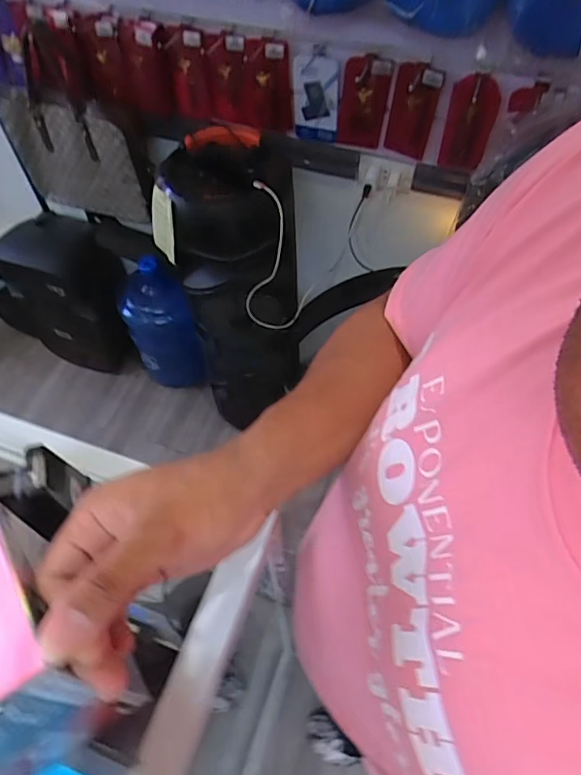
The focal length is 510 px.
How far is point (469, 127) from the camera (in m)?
0.939
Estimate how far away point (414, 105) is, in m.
0.960
